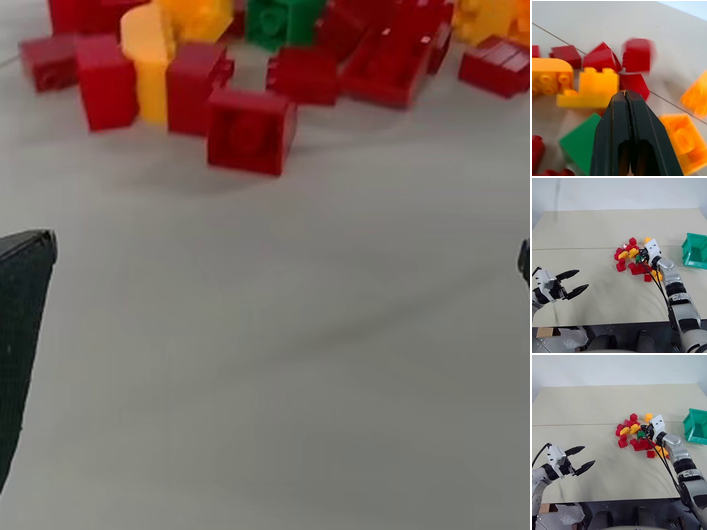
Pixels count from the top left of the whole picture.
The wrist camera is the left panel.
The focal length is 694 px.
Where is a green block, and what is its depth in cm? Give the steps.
Location: (289, 7)
Edges: (245, 12), (322, 12)
Size in pixels = 322 - 245 = 77 px
Real size ≈ 4.0 cm
Distance from the camera = focal length · real size / size in pixels = 694 · 4.0 / 77 = 36.1 cm
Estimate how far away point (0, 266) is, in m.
0.081
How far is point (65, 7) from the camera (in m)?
0.350
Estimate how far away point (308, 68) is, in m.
0.314
